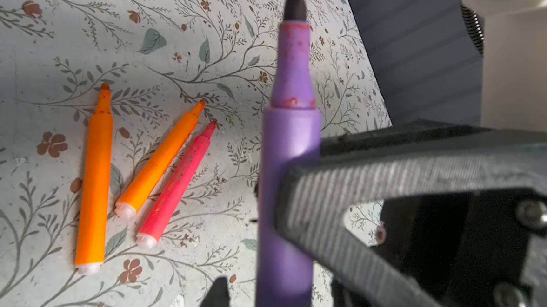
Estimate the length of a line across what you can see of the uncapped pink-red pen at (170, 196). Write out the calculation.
True span ≈ 11.8 cm
Edge pixels: (143, 245), (214, 121)
Span in the image = √((214 − 143)² + (245 − 121)²) = 143 px
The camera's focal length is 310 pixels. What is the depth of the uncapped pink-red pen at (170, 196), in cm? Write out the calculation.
Distance from the camera = focal length × true span / span in the image = 310 × 11.8 / 143 = 25.6 cm
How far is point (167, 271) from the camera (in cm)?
23.7
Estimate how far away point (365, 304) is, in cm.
7.9
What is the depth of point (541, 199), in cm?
7.8
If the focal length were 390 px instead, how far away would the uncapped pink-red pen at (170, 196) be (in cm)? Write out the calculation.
Distance from the camera = focal length × true span / span in the image = 390 × 11.8 / 143 = 32.2 cm
